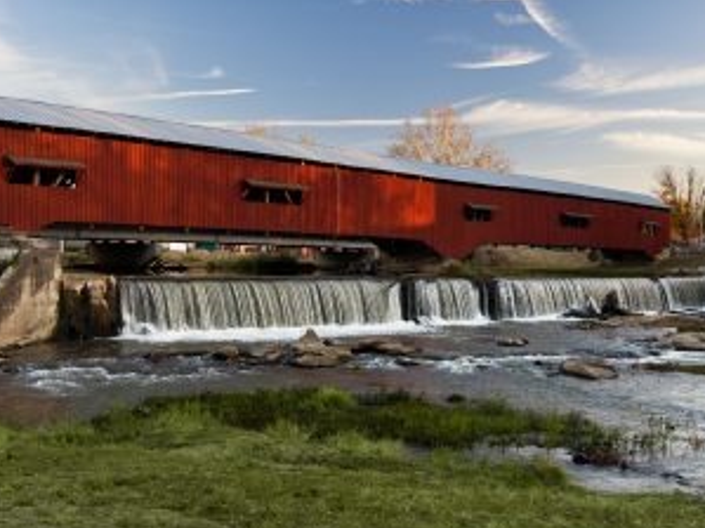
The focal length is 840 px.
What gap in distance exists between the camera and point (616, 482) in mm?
9800

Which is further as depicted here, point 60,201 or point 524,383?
point 60,201

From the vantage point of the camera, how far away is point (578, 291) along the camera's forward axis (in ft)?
126

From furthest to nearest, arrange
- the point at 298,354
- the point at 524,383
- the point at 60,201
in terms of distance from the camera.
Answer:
1. the point at 60,201
2. the point at 298,354
3. the point at 524,383

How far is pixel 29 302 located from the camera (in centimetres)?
2495

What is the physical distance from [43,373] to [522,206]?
34.1 metres

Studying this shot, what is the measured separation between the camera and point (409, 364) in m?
21.8

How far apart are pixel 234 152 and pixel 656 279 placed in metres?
21.9

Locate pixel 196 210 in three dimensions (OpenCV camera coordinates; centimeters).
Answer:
(-613, -212, 3521)

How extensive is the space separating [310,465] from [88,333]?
18051mm

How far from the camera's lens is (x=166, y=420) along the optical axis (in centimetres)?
1271

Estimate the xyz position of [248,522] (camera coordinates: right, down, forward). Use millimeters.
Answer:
(-829, 2121, 7051)

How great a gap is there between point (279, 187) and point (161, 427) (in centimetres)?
2572

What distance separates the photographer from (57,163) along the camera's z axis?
31.2 metres

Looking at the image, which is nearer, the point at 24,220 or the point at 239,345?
the point at 239,345

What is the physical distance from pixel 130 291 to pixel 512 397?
1499cm

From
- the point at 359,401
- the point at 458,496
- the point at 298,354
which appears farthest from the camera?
the point at 298,354

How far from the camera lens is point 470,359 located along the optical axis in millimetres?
22684

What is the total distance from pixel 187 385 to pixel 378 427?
6647 mm

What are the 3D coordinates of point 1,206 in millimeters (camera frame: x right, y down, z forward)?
(-11543, -1907, 30183)

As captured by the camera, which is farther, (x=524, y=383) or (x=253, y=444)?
(x=524, y=383)

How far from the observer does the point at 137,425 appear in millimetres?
12427

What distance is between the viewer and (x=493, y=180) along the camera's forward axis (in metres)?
49.0
